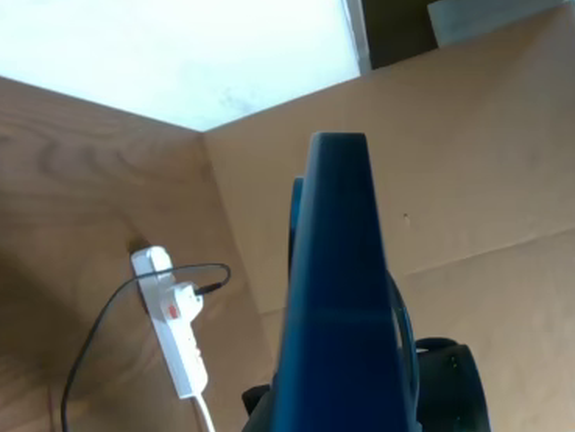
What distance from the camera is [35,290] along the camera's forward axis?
49.7 centimetres

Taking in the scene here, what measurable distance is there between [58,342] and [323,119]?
70.6 centimetres

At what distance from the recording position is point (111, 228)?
0.664 m

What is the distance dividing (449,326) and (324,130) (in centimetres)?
48.4

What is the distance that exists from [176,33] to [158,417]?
0.454 metres

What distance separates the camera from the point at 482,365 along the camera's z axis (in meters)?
1.017

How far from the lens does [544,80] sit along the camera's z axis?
3.125ft

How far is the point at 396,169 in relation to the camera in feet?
3.377

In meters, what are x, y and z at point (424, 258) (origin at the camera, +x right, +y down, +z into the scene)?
(0.284, 0.087, 1.031)

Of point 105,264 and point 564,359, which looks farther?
point 564,359

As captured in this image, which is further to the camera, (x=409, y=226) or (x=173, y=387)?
(x=409, y=226)

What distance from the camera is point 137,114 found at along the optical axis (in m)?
0.849

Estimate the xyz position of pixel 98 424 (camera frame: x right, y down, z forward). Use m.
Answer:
(-0.193, 0.214, 0.520)

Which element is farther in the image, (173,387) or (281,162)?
(281,162)

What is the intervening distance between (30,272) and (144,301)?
20.0 centimetres

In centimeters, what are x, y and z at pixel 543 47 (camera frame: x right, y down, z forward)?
(49.0, -32.2, 95.0)

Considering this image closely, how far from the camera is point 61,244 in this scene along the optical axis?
558mm

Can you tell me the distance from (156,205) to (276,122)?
1.220 ft

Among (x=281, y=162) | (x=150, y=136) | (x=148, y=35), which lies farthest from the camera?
(x=281, y=162)

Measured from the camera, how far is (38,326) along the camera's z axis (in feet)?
1.593

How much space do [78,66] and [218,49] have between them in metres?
0.169

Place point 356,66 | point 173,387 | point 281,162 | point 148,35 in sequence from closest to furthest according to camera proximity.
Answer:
1. point 148,35
2. point 173,387
3. point 356,66
4. point 281,162

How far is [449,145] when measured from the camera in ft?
3.285
